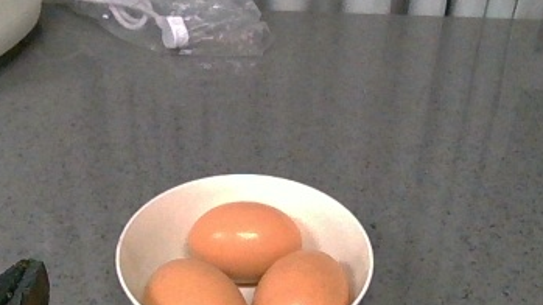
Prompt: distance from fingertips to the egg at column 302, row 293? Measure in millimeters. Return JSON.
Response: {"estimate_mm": 172}

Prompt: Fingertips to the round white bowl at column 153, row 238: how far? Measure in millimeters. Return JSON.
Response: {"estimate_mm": 225}

